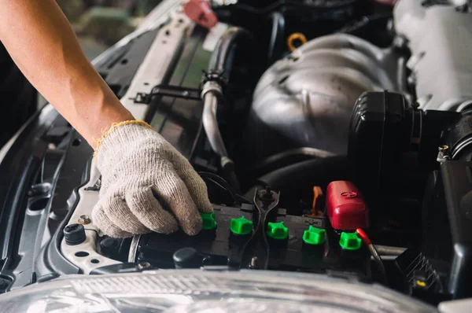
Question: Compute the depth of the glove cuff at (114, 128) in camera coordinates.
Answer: approx. 947 mm

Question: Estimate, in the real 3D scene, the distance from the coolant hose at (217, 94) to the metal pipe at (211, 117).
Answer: approx. 65 mm

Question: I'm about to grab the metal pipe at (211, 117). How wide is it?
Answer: approx. 18 mm

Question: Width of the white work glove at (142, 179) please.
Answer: approx. 118 mm

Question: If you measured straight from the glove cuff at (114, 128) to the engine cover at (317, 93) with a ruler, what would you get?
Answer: approx. 317 mm

